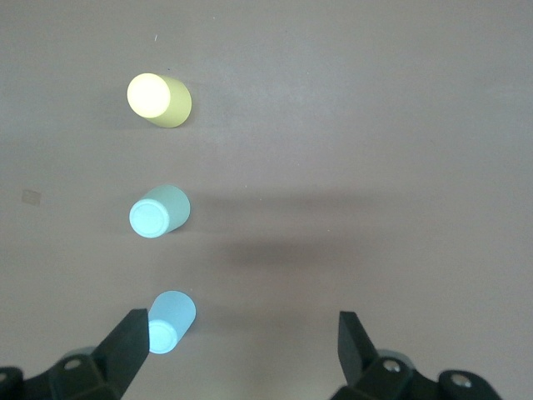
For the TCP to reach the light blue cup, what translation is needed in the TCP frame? Approximately 13.6 centimetres left, 15.7 centimetres down and 30.1 centimetres forward.
